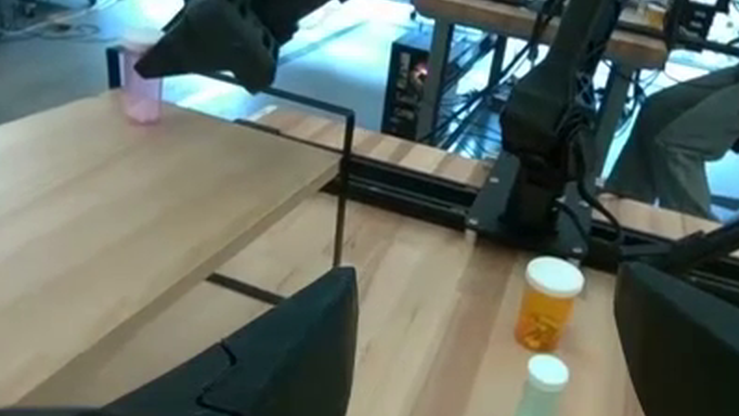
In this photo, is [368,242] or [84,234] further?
[368,242]

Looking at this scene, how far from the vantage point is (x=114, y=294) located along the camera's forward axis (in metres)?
0.277

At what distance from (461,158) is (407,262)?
0.247 meters

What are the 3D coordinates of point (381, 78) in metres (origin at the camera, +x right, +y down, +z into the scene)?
(0.077, -0.741, 3.447)

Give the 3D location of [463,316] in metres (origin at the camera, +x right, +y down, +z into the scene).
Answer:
(0.082, 0.093, 0.515)

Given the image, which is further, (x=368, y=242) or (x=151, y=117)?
(x=368, y=242)

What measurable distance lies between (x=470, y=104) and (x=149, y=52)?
7.863 feet

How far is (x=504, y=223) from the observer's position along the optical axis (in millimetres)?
615

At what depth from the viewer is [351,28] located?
4.239 metres

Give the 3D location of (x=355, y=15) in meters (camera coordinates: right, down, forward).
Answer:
(-0.092, -1.399, 4.364)

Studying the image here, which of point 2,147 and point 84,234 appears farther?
point 2,147

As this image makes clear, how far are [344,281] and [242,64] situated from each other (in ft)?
0.847

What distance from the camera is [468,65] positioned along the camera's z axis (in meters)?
2.545

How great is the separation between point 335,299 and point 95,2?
4.385 metres

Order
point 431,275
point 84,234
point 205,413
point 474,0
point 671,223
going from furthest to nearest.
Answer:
point 474,0 > point 671,223 > point 431,275 > point 84,234 > point 205,413

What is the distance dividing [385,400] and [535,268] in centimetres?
15.5

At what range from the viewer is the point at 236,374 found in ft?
0.226

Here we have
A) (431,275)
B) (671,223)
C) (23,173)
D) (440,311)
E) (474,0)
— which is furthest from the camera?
(474,0)

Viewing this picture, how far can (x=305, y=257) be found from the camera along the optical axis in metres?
0.566

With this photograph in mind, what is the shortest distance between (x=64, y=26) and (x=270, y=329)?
4108 mm

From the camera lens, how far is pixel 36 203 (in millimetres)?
330

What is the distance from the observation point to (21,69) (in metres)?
3.066

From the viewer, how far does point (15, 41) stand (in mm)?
3391
